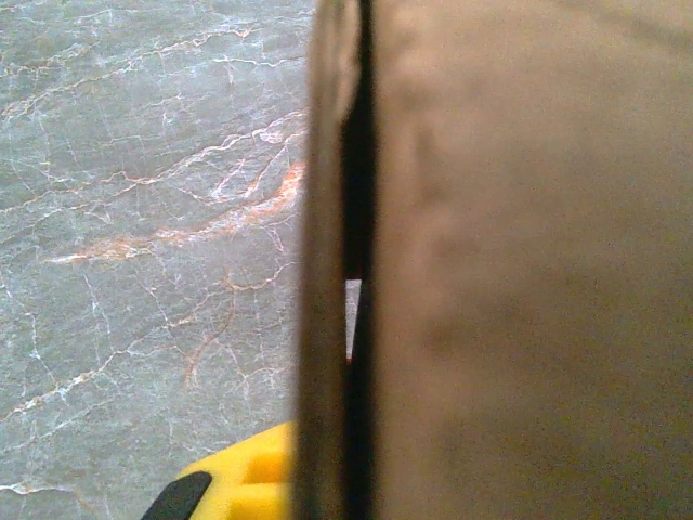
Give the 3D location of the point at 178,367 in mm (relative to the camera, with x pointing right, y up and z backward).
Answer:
(-58, -38, -150)

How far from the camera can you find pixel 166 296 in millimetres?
161

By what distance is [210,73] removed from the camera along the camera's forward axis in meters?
0.21

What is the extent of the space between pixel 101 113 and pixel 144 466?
0.15 m

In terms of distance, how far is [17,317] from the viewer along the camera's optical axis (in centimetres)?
15.6

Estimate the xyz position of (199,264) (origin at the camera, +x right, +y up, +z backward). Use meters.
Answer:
(-0.055, -0.002, -0.166)

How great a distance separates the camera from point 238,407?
14.5 cm

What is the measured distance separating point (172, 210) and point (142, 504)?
4.20 inches

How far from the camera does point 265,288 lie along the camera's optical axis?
0.16 m

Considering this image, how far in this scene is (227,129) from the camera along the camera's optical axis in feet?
0.64

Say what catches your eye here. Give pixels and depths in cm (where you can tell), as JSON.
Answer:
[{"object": "grey veined desk", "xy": [142, 217], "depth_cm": 17.4}, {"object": "paper box", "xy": [520, 272]}]

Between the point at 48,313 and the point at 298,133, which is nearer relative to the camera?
the point at 48,313

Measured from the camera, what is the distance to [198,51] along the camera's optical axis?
21.4 cm

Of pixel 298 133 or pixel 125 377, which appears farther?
pixel 298 133

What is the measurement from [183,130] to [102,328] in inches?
3.69

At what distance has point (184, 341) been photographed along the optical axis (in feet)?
0.51

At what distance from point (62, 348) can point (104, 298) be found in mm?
22
